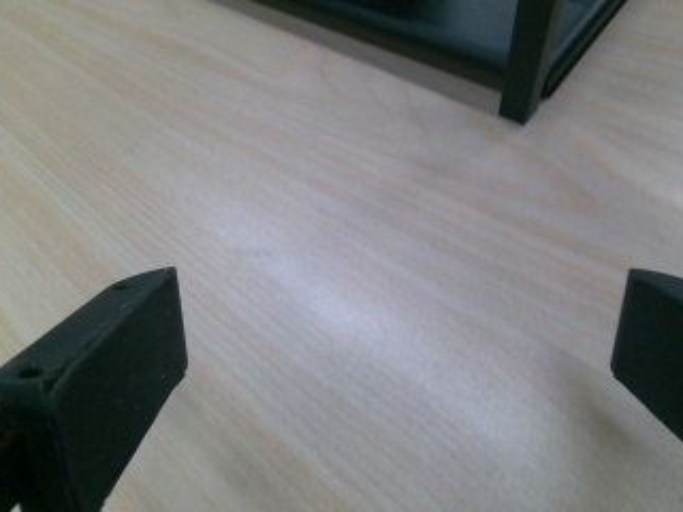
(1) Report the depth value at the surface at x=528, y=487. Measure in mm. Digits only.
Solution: 100
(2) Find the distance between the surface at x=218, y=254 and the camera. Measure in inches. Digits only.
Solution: 5.7
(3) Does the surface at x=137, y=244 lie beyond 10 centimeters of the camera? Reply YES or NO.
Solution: YES
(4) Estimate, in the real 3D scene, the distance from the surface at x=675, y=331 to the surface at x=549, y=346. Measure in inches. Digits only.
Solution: 1.6
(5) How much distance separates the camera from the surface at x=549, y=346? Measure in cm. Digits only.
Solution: 11.5
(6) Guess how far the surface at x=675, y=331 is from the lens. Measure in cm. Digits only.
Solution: 7.5
